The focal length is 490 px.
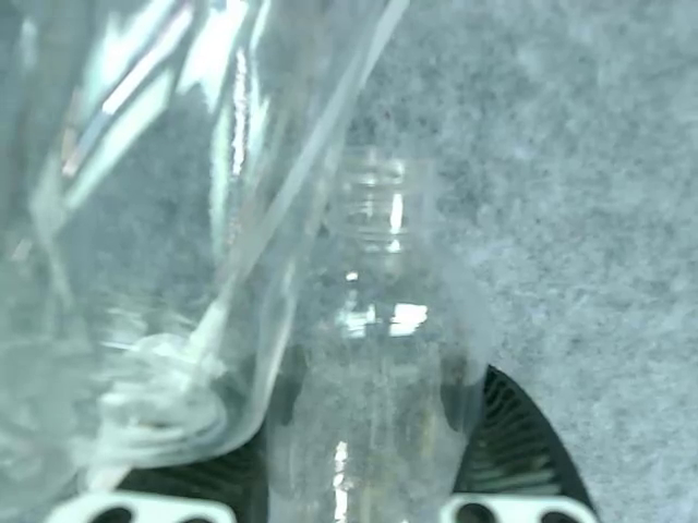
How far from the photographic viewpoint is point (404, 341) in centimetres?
12.4

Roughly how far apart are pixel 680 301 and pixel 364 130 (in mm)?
88

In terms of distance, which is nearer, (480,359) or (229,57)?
(229,57)

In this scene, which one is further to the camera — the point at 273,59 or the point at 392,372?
the point at 392,372

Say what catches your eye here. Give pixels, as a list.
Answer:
- clear bottle (376, 328)

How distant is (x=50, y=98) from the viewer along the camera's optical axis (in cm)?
10.2

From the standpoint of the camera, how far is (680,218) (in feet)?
0.379

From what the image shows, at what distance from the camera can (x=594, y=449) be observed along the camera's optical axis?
0.133 metres

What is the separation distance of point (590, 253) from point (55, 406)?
0.138 metres

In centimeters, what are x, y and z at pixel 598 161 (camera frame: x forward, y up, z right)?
(11.0, 2.2, 5.2)

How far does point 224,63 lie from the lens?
0.103m

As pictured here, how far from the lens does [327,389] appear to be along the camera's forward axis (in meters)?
0.127

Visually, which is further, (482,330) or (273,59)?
(482,330)

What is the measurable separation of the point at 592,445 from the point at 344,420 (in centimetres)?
6.7

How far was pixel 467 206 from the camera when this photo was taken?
111mm

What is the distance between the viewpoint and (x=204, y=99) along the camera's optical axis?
10.6 centimetres

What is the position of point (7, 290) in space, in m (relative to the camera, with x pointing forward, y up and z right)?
(0.114, -0.007, -0.082)
